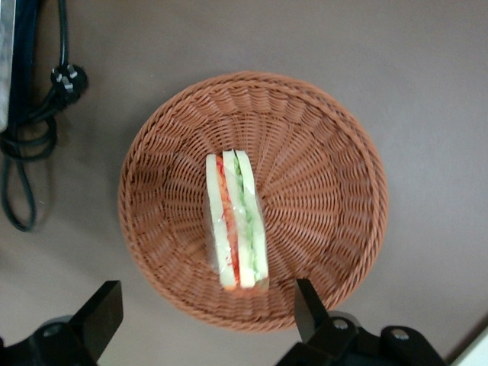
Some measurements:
<question>Direction check: does moving the sandwich near (x=238, y=226) to the basket near (x=321, y=182) mean going left or right in the image?</question>
<answer>Right.</answer>
<question>Picture the gripper moving 100 mm forward the way it points: would its fingertips end up past the basket near (x=321, y=182)? True or false?</question>
<answer>False.</answer>
